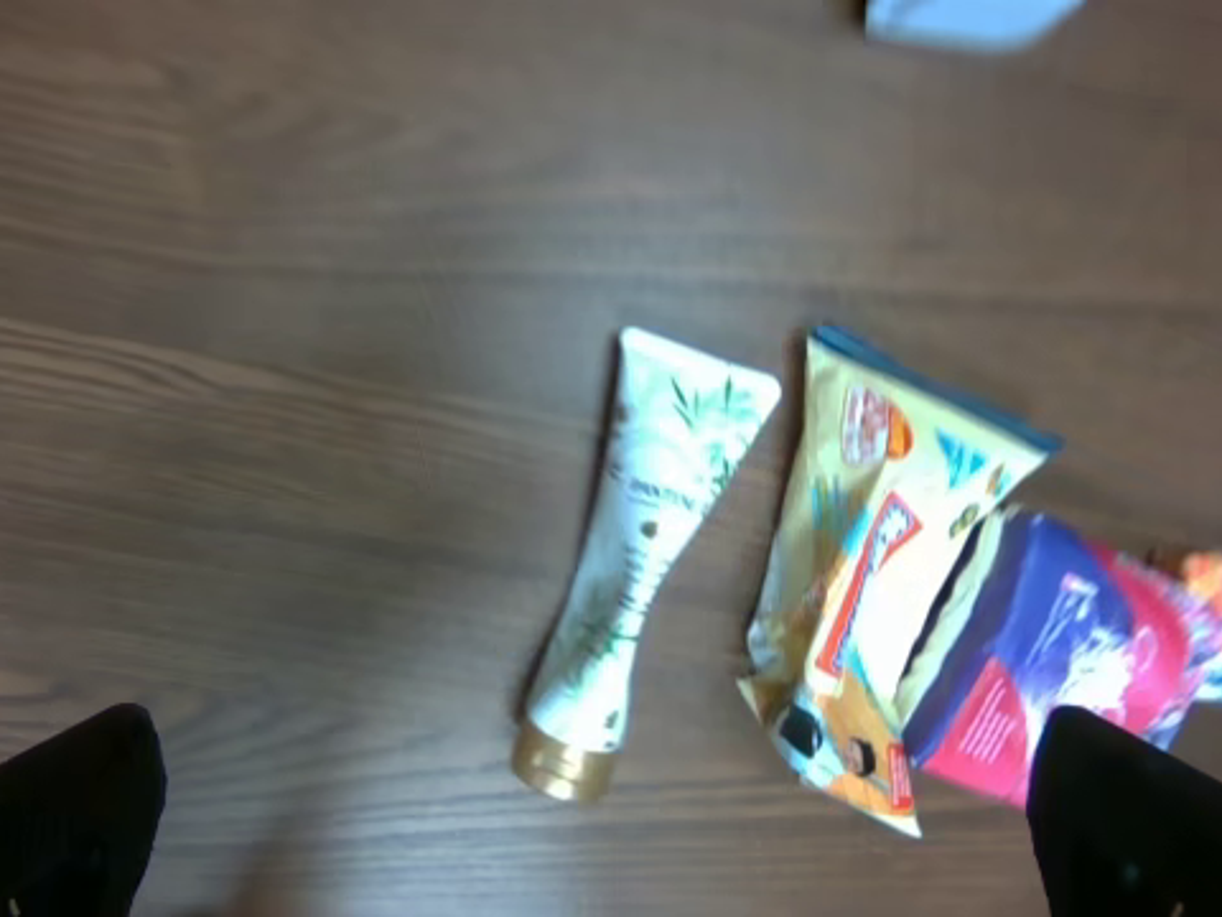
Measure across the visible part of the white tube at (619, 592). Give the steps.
Actual size ≈ 21.3 cm
Edge pixels: (549, 794), (703, 354)
Size in pixels = sqrt((703 - 549)^2 + (794 - 354)^2) = 466 px
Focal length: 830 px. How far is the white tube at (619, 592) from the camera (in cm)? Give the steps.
Distance from the camera = focal length * actual size / size in pixels = 830 * 21.3 / 466 = 37.9 cm
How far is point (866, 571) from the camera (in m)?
0.359
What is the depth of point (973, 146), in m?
0.410
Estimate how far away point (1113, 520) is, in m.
0.444
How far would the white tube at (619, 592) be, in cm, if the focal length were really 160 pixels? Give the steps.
Distance from the camera = focal length * actual size / size in pixels = 160 * 21.3 / 466 = 7.3 cm
